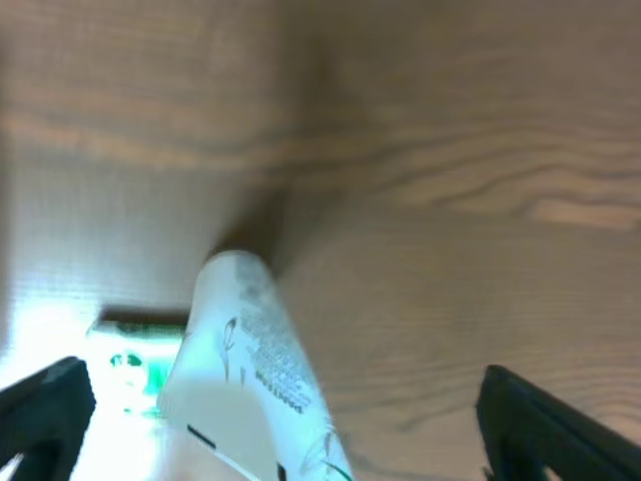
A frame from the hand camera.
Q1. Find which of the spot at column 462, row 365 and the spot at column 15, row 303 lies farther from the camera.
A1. Comparing the spot at column 462, row 365 with the spot at column 15, row 303, the object at greater depth is the spot at column 462, row 365.

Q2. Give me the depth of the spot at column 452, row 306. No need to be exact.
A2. The spot at column 452, row 306 has a depth from the camera of 344 mm.

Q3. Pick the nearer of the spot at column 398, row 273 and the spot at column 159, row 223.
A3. In the depth comparison of the spot at column 398, row 273 and the spot at column 159, row 223, the closer one is the spot at column 159, row 223.

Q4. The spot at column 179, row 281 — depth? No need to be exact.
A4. The distance between the lens and the spot at column 179, row 281 is 288 mm.

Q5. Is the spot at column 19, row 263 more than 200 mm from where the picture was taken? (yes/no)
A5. Yes

